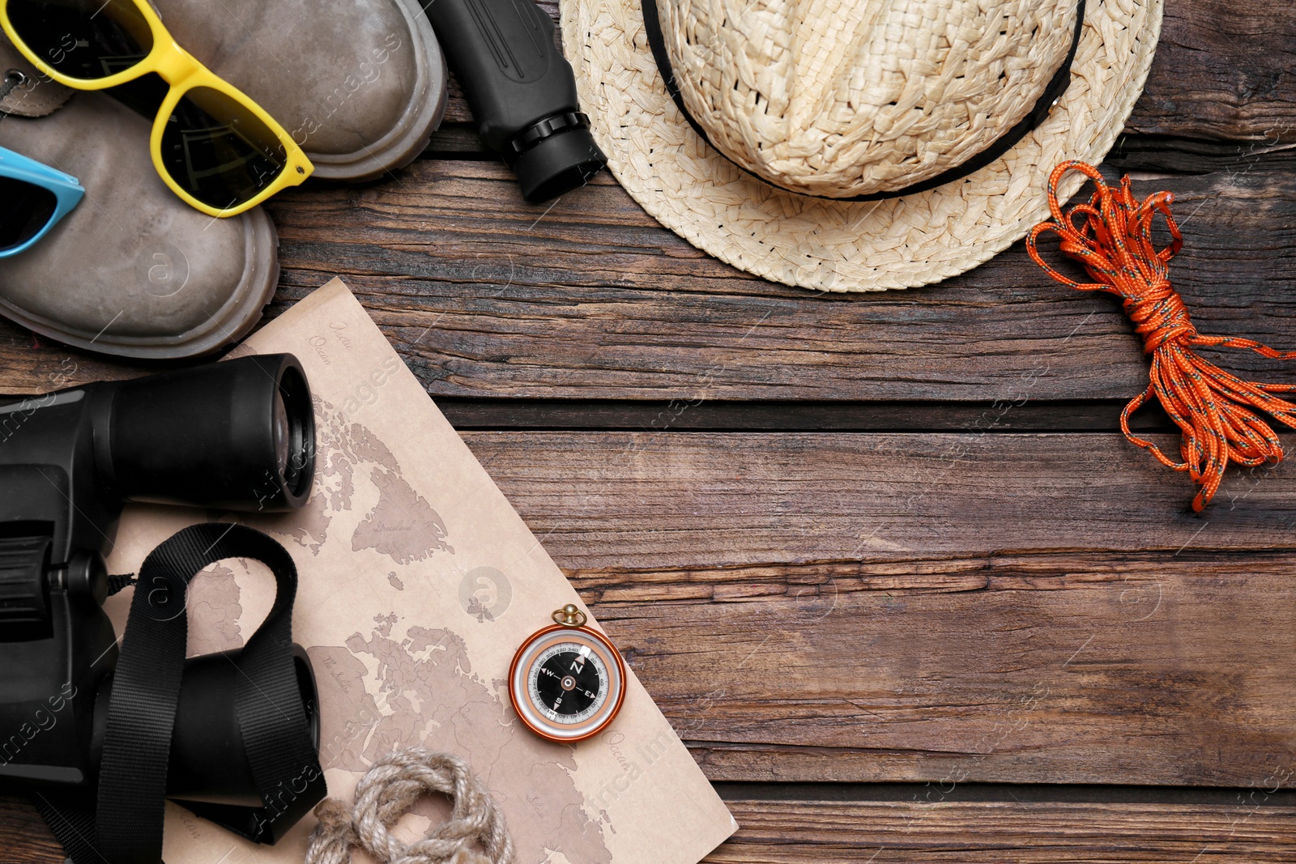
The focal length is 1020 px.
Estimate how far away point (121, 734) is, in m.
0.391
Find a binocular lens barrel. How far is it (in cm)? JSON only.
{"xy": [215, 436], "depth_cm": 40.3}
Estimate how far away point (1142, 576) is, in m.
0.490
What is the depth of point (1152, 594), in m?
0.489
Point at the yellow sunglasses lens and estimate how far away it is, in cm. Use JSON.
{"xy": [220, 149], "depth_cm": 44.3}
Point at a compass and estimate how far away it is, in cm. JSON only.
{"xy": [567, 679], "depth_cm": 45.1}
